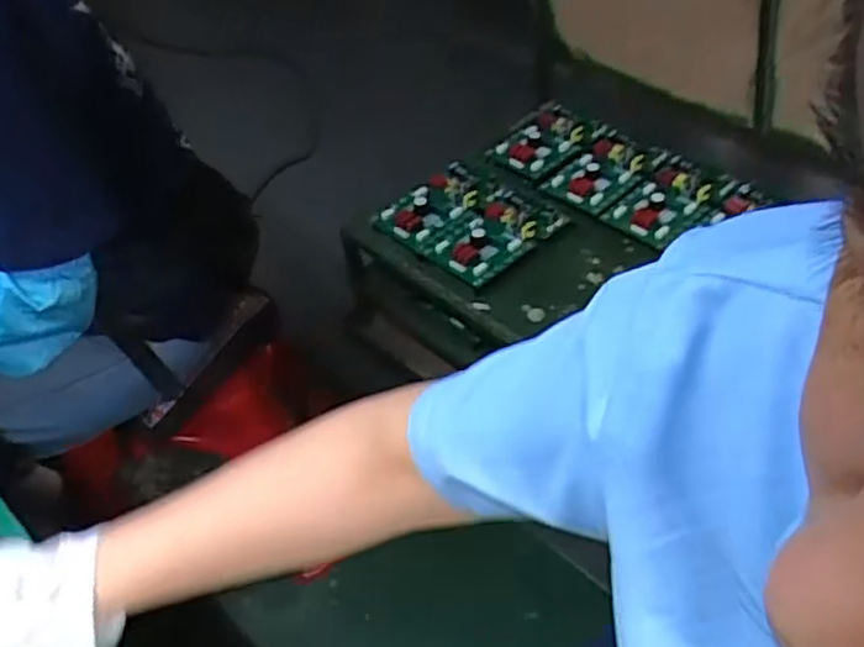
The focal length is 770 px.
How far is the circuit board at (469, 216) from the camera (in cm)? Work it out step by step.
Edges: (371, 223), (568, 218)
Actual span ≈ 33.6 cm
Span in the image = √((568 - 371)² + (223 - 218)²) = 197 px
Distance from the camera = focal length · actual span / span in the image = 770 · 33.6 / 197 = 131.3 cm
